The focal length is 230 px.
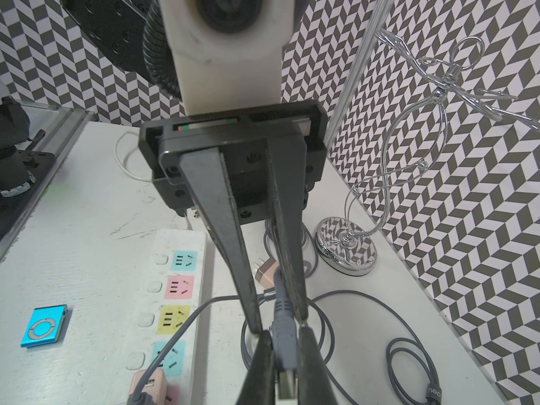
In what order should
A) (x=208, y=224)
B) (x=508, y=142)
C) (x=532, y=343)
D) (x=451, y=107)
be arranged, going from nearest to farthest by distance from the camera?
1. (x=208, y=224)
2. (x=532, y=343)
3. (x=508, y=142)
4. (x=451, y=107)

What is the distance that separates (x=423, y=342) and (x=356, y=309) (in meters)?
0.137

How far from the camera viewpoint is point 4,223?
0.331 metres

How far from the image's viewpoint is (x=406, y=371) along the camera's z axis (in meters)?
0.368

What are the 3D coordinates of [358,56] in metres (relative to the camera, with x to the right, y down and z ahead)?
(0.258, -0.400, 0.682)

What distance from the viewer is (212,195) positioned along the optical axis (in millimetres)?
98

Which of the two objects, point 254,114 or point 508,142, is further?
point 508,142

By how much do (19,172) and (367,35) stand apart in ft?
2.751

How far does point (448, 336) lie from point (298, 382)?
0.514 meters

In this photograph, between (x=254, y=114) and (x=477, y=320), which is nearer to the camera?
(x=254, y=114)

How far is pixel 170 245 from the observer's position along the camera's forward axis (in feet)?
1.258

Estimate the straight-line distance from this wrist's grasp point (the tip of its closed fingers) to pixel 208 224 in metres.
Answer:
0.051

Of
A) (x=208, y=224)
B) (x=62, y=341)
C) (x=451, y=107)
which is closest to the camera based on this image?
(x=208, y=224)

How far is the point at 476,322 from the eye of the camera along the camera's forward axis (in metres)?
0.388

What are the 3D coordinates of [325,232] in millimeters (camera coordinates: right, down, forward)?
(130, 66, 527)

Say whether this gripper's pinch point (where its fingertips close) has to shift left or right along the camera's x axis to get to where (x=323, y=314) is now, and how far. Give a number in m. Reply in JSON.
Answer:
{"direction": "right", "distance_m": 0.092}

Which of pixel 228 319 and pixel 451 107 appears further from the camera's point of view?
pixel 451 107

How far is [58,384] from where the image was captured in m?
0.232

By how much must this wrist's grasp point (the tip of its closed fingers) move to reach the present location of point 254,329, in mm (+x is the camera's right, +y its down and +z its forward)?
(-6, -5, -3)

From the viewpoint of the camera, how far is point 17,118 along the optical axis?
0.343m

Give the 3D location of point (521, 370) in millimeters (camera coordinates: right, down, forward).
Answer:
(374, 234, 334)

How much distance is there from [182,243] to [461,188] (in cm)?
51.6

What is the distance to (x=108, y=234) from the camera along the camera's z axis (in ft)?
1.227

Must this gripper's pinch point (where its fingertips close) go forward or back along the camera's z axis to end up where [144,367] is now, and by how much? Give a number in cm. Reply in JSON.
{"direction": "forward", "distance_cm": 16.1}

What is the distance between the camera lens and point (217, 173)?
0.327 ft

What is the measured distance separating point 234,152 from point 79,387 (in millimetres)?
308
